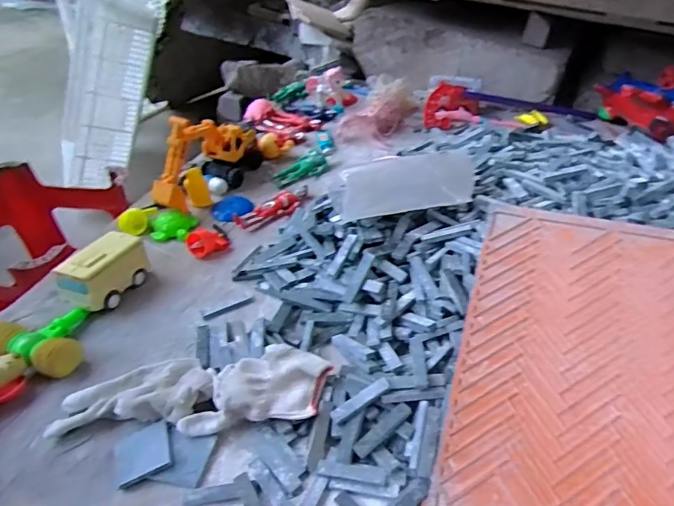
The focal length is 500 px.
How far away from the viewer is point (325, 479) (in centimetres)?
47.3

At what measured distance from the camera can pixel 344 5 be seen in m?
1.242

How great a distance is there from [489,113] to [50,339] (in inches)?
32.44

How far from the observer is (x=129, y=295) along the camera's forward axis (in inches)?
25.43

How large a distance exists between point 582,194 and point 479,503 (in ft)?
1.318

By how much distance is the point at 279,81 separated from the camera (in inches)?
49.13

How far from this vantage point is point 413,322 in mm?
567

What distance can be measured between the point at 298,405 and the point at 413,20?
2.653 ft

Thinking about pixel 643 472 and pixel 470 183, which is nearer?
pixel 643 472

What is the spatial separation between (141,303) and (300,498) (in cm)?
31.4

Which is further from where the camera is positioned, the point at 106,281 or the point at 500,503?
the point at 106,281

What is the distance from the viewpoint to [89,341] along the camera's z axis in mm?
595

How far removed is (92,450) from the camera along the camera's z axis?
20.05 inches

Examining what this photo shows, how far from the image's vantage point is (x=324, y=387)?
531 millimetres

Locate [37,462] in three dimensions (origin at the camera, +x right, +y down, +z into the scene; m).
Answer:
(-0.267, 0.190, 0.500)

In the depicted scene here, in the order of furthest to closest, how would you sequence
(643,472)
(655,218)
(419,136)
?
(419,136) > (655,218) > (643,472)

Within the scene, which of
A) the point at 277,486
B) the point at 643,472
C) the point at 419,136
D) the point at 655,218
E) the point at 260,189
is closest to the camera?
the point at 643,472

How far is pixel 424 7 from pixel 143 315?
0.774 meters

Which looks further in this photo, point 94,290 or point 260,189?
point 260,189

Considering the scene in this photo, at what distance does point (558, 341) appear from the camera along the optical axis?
1.582 ft

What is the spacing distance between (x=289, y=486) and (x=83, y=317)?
309mm

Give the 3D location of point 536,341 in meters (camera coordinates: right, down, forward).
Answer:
(0.206, 0.091, 0.488)

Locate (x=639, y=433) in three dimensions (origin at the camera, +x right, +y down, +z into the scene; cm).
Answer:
(27.4, 16.2, 41.8)
